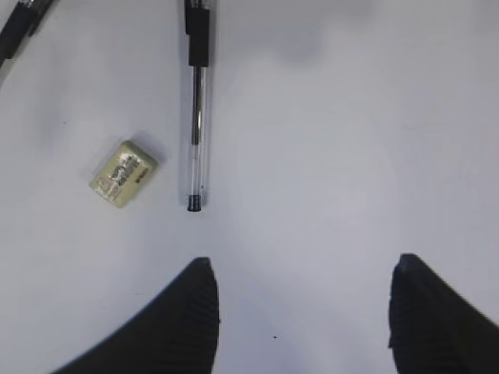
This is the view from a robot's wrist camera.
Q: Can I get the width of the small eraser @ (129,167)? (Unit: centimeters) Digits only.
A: 2.2
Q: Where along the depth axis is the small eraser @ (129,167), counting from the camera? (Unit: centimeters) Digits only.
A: 26.0
